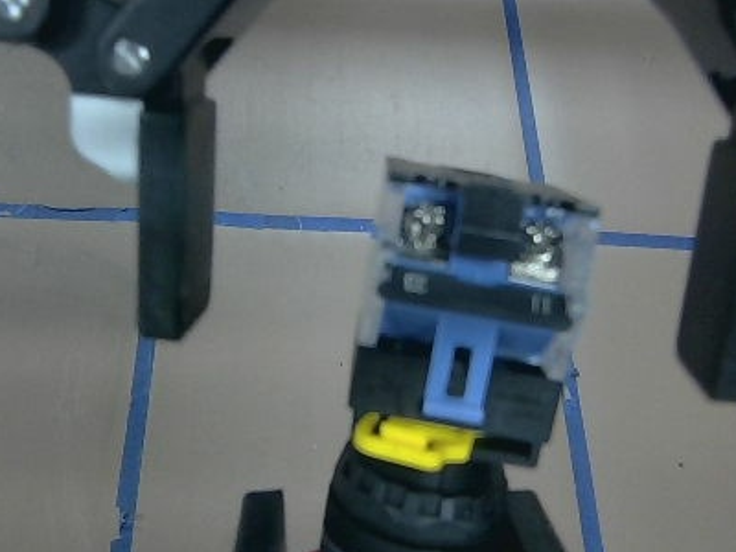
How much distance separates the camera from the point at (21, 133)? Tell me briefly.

Maybe 52.5 centimetres.

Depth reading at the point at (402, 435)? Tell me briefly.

12.5 centimetres.

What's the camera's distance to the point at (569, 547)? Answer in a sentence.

The point at (569, 547) sits about 44.7 centimetres away.

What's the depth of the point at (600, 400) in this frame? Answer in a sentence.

It's 49.0 centimetres away.

